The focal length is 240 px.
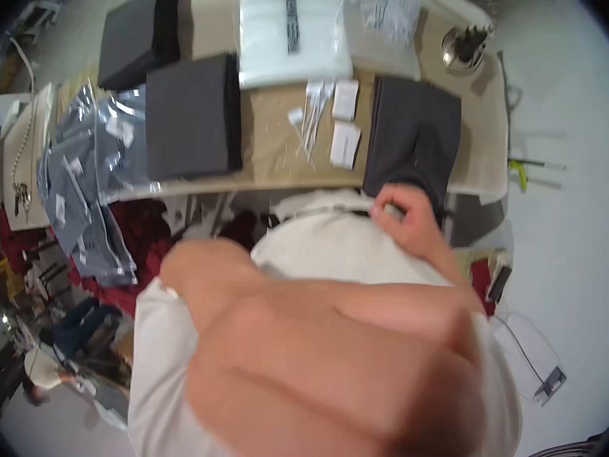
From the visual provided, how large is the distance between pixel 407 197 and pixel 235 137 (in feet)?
1.511

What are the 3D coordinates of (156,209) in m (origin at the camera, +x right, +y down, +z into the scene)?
(-0.626, -0.083, 0.856)

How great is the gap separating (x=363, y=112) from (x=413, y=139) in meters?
0.161

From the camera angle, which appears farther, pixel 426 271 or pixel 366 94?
pixel 366 94

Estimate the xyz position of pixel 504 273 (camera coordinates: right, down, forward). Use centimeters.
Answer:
(88.4, 19.1, 74.7)

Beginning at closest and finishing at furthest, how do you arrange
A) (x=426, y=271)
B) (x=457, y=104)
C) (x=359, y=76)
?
(x=426, y=271), (x=457, y=104), (x=359, y=76)

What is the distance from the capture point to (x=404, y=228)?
29.4cm

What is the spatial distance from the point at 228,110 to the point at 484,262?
109.9cm

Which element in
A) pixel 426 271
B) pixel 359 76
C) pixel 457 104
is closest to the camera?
pixel 426 271

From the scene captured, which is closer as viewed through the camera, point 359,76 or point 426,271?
point 426,271

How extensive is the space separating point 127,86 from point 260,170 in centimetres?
52.7

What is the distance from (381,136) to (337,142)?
0.127 m

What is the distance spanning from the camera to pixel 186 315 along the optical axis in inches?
4.46

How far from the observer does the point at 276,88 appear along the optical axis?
0.545m

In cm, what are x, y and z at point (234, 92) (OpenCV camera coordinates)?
(-18.3, -35.5, 52.0)

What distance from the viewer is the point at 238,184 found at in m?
0.639

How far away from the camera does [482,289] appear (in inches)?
31.00

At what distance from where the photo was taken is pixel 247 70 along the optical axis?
0.517 m

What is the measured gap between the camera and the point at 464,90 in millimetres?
508

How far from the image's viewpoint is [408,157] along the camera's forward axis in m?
0.512

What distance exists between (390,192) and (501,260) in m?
0.841

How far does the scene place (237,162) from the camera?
58.3cm
